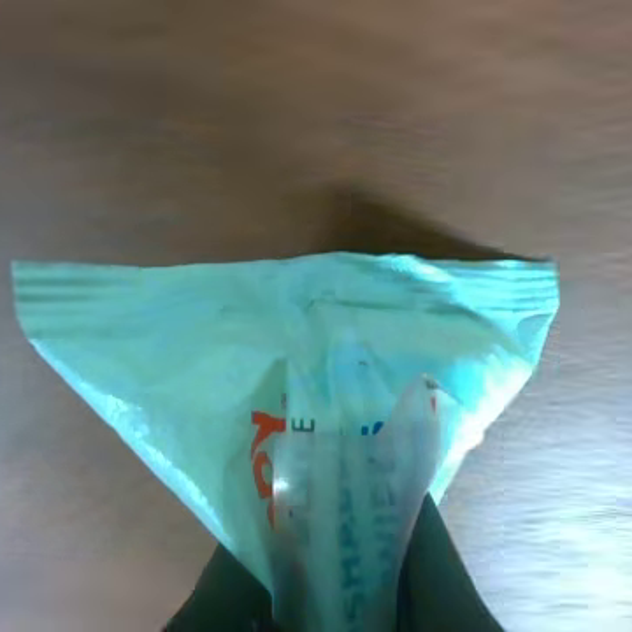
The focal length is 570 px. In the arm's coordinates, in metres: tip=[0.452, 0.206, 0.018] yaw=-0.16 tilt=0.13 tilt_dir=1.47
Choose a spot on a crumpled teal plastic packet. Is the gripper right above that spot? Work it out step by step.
Crumpled teal plastic packet: at (302, 371)
Where the gripper would land: (330, 452)
Gap right in the image ≈ -0.004 m
Gap up in the image ≈ 0.029 m
Image right, in the arm's axes = (cos(yaw), sin(yaw)) = (cos(-0.16), sin(-0.16)) = (0.987, -0.159)
Image up, in the arm's axes = (-sin(yaw), cos(yaw)) = (0.159, 0.987)
Move = gap right × image right + gap up × image up = -0.004 × (0.987, -0.159) + 0.029 × (0.159, 0.987) = (0.001, 0.029) m
Goal = tip + move = (0.452, 0.206) + (0.001, 0.029) = (0.453, 0.235) m
Distance to move = √(0.001² + 0.029²) = 0.029 m
Lined up (within 0.02 m)? 0.029 ≥ 0.02, so no
